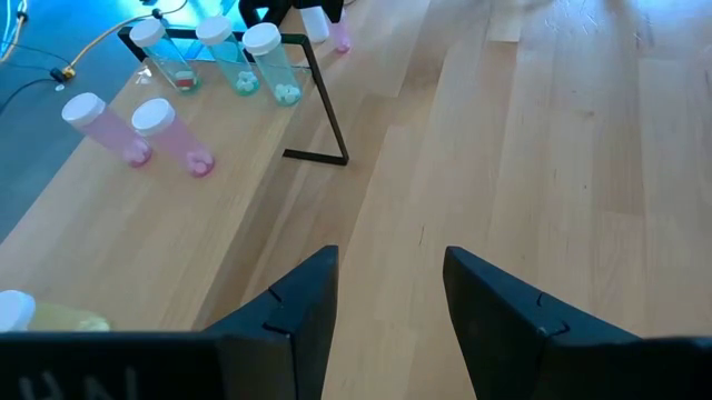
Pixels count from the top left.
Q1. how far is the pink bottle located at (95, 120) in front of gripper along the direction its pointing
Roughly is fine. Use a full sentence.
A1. The axial distance from the jaws to the pink bottle located at (95, 120) is 6 inches.

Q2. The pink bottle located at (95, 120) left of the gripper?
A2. Yes.

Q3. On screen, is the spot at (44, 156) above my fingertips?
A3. Yes.

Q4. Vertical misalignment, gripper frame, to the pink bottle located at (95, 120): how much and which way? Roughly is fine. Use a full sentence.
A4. In the end effector frame, the vertical misalignment between the approach axis and the pink bottle located at (95, 120) is 1 inch up.

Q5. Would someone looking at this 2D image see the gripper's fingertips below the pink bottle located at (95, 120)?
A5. Yes.

